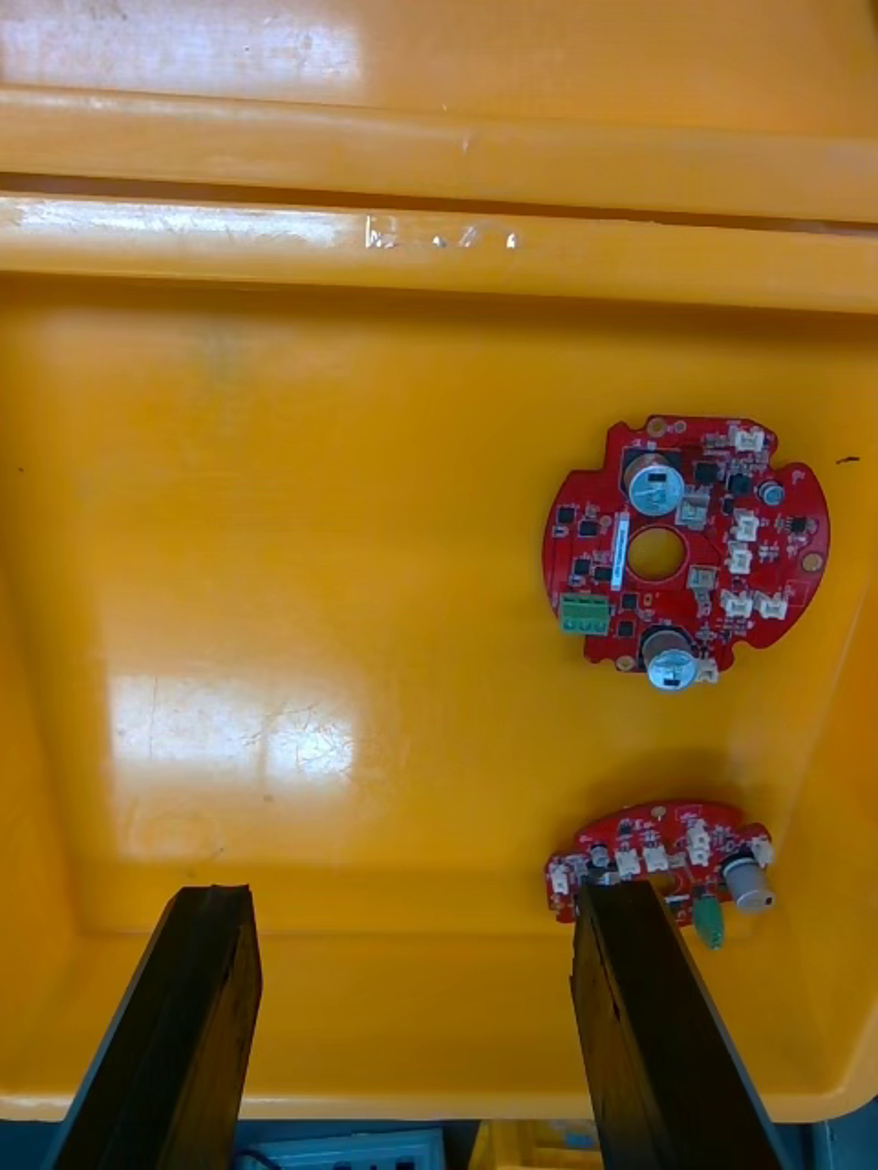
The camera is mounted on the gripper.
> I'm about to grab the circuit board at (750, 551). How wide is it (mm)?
86 mm
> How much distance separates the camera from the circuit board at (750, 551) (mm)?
232 mm
